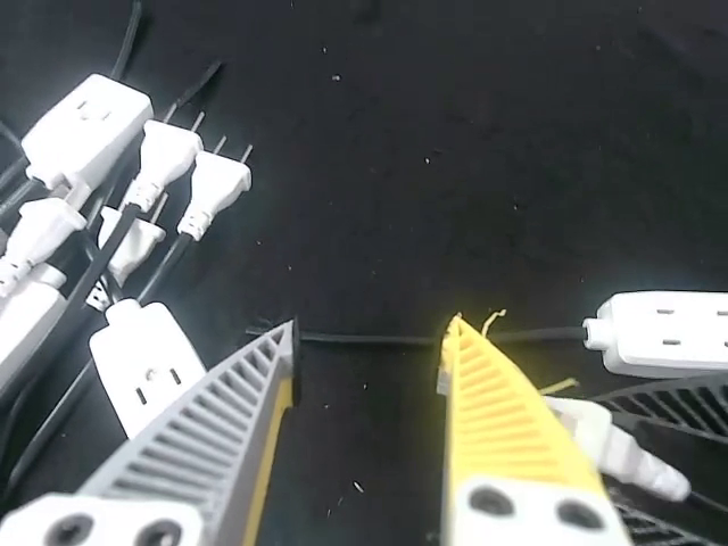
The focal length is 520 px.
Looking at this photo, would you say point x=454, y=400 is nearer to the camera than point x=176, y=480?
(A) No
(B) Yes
(A) No
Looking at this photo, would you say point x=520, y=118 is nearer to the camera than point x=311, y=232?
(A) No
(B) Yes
(A) No
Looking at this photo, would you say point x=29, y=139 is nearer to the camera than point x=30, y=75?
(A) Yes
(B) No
(A) Yes
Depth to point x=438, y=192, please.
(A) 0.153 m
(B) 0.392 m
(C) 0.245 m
(C) 0.245 m
